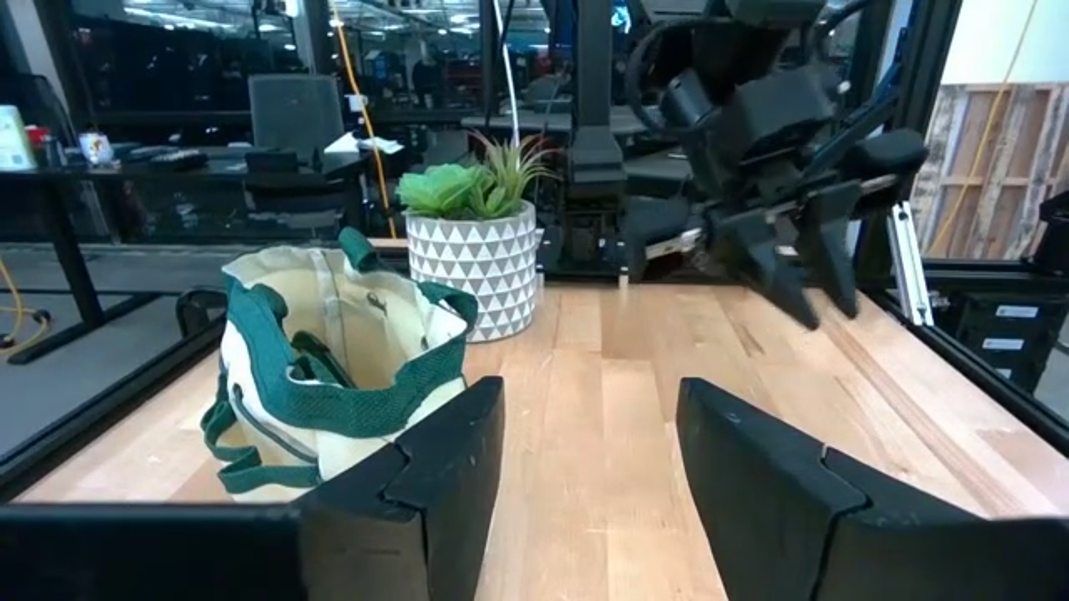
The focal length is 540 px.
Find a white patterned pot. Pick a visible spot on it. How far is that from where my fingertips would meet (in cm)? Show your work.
Where the fingertips would meet: at (589, 400), depth ≈ 11.0 cm
White patterned pot: at (473, 256), depth ≈ 51.8 cm
Ahead = object depth - fingertip depth = 51.8 - 11.0 = 40.8 cm
Right of the fingertips ≈ -7.3 cm
Down from the fingertips ≈ -6.7 cm
Total distance = √(ahead² + right² + down²) = √(40.8² + (-7.3)² + (-6.7)²) = 42.0 cm
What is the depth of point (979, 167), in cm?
319.0
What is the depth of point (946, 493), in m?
0.357
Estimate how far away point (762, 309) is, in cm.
64.3
